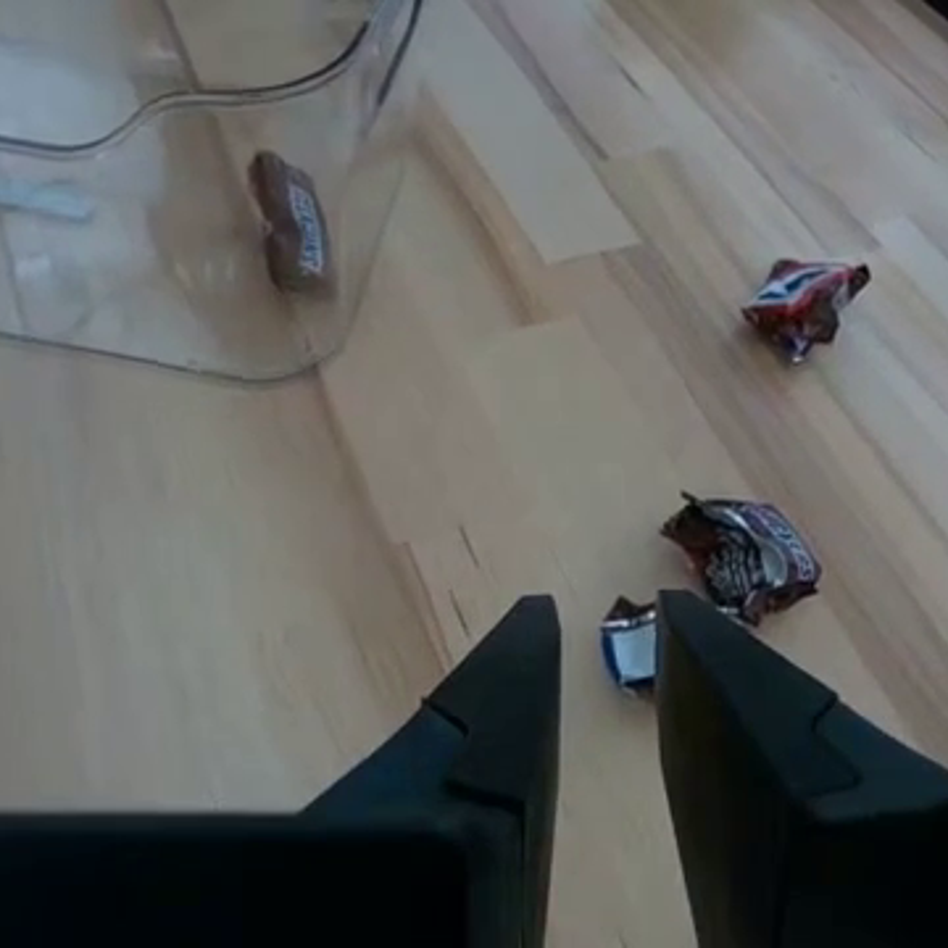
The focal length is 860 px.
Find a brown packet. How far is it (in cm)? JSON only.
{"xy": [746, 551], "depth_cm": 23.0}
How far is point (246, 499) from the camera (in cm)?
24.7
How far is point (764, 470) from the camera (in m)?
0.274
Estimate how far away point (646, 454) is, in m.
0.272
